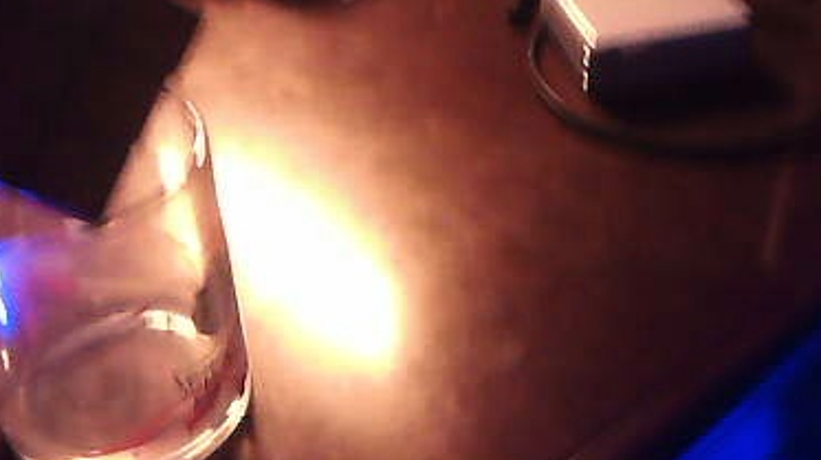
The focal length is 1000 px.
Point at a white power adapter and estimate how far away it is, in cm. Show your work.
Position in the image: (646, 23)
Endpoints: (555, 37), (750, 11)
Size in pixels = sqrt((750 - 555)**2 + (37 - 11)**2) = 197 px
Actual size ~ 8.8 cm
Distance = focal length * actual size / size in pixels = 1000 * 8.8 / 197 = 44.7 cm
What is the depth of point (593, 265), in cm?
36.1
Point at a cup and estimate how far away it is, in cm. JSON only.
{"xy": [97, 331], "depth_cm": 25.3}
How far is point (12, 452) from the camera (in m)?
0.30
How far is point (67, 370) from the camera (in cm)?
25.8
